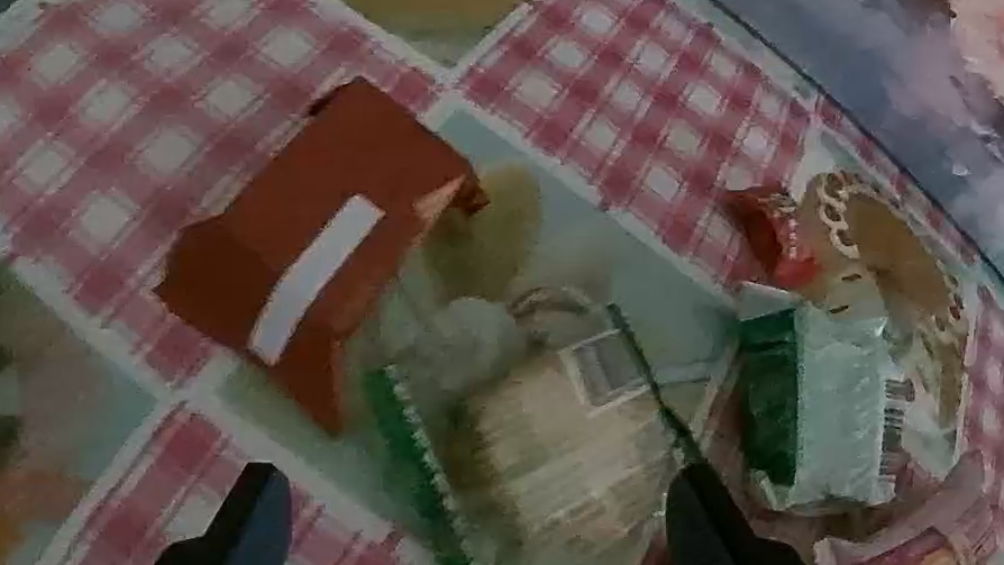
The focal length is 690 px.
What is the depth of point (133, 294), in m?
0.159
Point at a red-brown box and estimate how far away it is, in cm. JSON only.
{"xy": [319, 246], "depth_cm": 15.3}
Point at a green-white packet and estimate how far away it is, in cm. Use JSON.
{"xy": [827, 404], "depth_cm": 18.1}
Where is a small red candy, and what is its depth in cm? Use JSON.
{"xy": [775, 228], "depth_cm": 21.7}
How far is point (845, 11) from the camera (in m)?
0.258
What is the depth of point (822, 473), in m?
0.175
